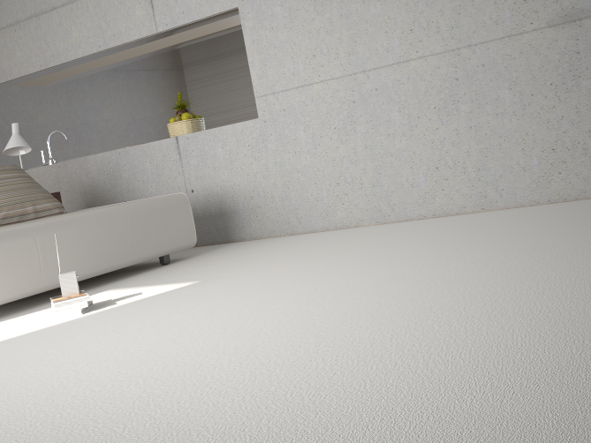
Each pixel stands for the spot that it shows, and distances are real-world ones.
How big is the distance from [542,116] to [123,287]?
3.03 metres

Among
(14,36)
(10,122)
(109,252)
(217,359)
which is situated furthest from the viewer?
(10,122)

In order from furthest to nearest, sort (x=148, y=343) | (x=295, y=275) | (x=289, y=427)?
(x=295, y=275) → (x=148, y=343) → (x=289, y=427)

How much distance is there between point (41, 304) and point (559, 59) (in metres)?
3.77

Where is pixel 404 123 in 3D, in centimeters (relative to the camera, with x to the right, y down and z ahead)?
(81, -73, 578)

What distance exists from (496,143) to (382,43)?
1157 millimetres

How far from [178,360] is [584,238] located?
2.00 metres

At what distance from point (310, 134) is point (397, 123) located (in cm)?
80

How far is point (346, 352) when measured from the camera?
2509 mm

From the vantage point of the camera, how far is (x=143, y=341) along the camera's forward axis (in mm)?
3329

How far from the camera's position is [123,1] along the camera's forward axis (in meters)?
7.17

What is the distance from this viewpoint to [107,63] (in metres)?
8.18

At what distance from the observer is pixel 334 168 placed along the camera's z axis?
6.20 meters

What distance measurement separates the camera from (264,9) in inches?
248

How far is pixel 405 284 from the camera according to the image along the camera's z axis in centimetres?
342

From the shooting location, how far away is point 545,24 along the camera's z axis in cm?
506

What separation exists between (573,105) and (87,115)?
731 centimetres

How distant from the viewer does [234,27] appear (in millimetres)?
7381

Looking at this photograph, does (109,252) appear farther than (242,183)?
No

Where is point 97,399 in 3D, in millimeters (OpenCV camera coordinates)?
(-617, 553, 2569)

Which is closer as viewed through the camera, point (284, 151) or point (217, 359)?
point (217, 359)

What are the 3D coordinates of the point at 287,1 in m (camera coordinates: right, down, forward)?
(-0.07, -1.77, 6.17)

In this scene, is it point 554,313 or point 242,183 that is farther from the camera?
point 242,183
